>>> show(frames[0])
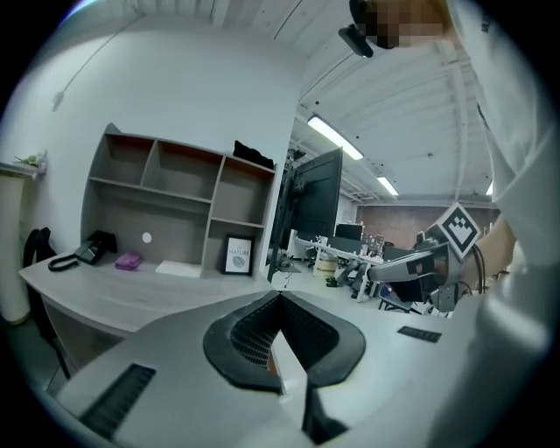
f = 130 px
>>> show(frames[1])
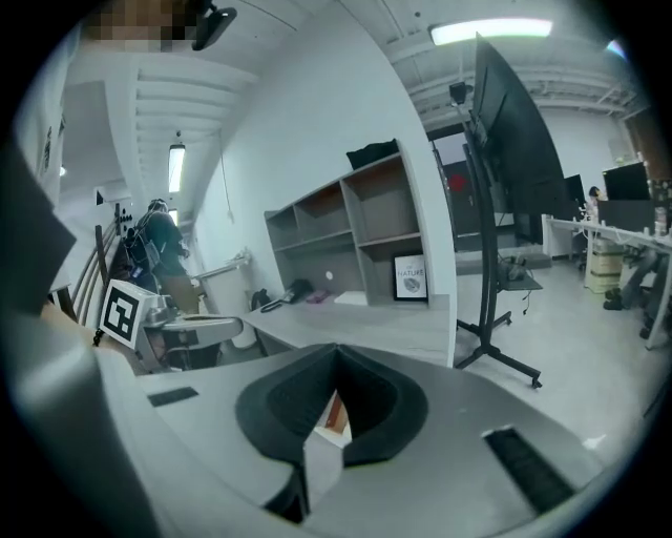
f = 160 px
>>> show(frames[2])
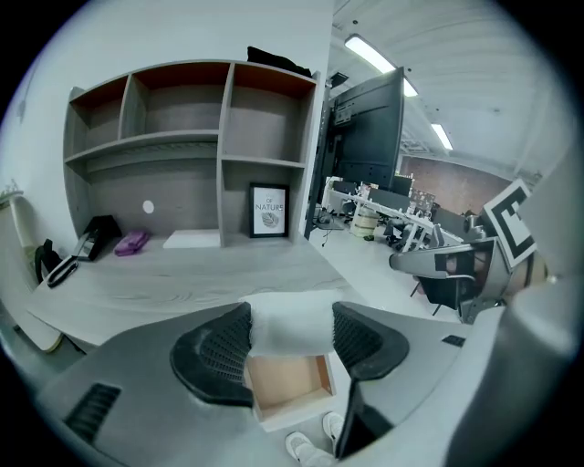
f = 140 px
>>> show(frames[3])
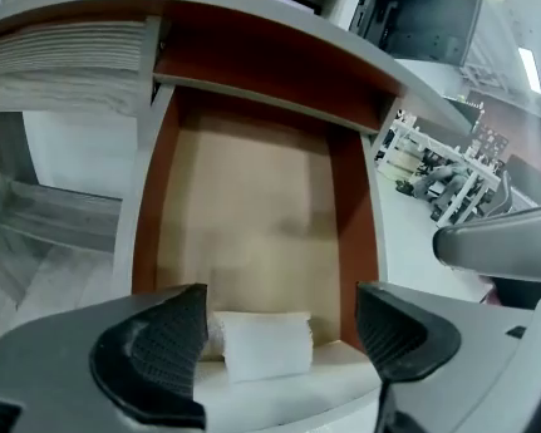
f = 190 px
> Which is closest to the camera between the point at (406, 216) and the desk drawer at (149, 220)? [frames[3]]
desk drawer at (149, 220)
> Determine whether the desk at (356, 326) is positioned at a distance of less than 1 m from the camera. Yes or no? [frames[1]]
yes
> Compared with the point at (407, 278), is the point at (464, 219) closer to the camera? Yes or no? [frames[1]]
no
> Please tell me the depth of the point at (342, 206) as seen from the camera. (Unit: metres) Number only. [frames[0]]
4.16
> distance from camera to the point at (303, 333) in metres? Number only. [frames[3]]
0.14
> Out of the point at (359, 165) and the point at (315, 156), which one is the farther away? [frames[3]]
point at (315, 156)
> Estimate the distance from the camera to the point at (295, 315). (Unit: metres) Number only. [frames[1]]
0.74
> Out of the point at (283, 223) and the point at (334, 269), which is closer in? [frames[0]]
point at (283, 223)
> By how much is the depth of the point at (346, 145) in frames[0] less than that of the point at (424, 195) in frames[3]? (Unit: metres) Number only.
0.46
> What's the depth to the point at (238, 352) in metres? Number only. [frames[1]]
1.20
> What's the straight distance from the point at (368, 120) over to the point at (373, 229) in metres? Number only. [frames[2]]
2.46
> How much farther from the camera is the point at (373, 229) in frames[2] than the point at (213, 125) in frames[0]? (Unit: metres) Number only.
2.05
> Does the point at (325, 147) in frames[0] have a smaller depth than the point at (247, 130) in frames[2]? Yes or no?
no
